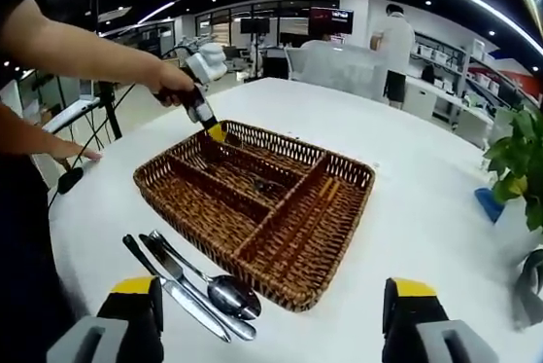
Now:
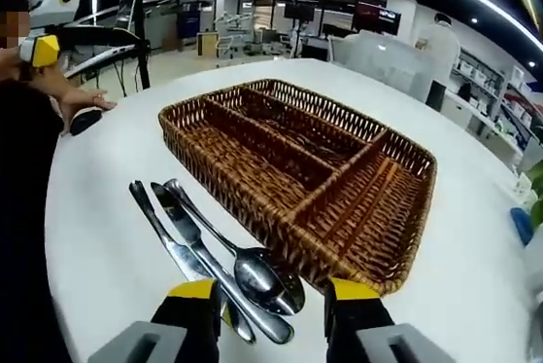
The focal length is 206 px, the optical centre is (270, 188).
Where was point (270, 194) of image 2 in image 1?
[228, 232]
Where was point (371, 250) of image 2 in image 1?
[312, 264]
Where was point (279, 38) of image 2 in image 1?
[239, 53]
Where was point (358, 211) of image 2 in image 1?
[300, 234]
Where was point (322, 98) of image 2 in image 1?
[268, 133]
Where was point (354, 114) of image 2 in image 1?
[296, 144]
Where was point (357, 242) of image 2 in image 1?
[299, 260]
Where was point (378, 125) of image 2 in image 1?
[318, 150]
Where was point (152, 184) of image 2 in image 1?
[140, 235]
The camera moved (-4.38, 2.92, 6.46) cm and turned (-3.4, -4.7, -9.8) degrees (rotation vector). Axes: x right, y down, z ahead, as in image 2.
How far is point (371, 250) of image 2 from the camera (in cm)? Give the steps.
Same point in image 1: (312, 264)
Lens distortion: too large to triangulate
Estimated depth ≈ 18.0 cm
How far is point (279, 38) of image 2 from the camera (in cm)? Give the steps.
Same point in image 1: (239, 53)
Lens distortion: too large to triangulate
Estimated depth ≈ 419.2 cm
